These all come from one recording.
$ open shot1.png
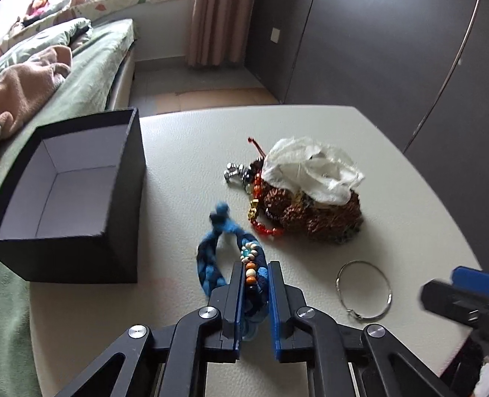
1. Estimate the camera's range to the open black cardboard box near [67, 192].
approx. 16.2cm
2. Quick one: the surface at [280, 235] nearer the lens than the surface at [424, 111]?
yes
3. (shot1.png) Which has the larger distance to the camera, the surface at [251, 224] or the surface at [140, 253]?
the surface at [251, 224]
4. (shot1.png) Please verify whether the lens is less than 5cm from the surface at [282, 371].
no
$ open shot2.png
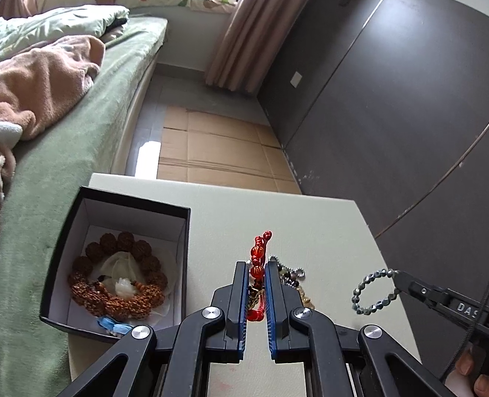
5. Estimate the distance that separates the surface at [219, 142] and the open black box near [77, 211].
approx. 103.3cm
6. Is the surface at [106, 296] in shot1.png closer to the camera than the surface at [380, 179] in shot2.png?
yes
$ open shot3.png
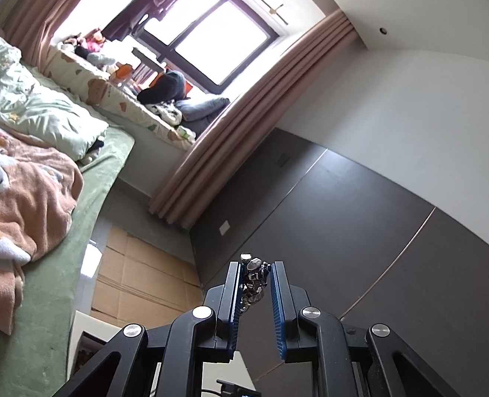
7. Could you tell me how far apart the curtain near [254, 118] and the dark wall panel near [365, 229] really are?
approx. 114.9cm
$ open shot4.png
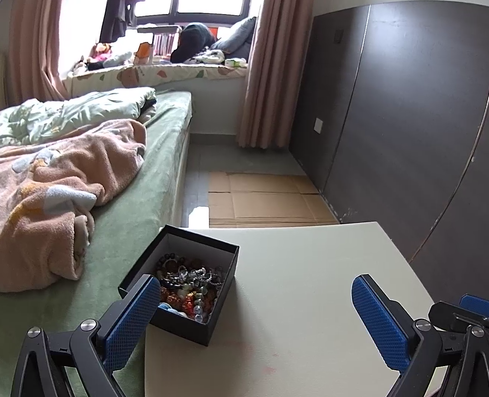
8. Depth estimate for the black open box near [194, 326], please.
approx. 19.4cm
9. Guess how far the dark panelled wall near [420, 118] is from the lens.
approx. 61.1cm
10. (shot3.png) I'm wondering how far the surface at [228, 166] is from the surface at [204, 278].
approx. 85.9cm
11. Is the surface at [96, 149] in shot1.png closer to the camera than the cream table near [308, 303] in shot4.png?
yes
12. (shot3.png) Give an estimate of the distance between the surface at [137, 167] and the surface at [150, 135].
approx. 28.3cm
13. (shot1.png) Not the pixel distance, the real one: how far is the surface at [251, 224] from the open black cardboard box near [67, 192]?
approx. 17.0cm
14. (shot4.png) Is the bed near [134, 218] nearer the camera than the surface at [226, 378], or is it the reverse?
the surface at [226, 378]
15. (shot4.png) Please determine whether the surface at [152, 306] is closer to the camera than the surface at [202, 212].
yes
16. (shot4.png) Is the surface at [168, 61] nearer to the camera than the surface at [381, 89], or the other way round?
the surface at [381, 89]
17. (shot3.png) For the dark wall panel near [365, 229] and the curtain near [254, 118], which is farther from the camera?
the curtain
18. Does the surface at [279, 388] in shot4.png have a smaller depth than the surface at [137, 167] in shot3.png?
yes
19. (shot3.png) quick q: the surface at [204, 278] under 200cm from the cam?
yes
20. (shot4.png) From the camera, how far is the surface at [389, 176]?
approx. 79.9cm
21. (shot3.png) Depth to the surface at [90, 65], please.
approx. 132.7cm
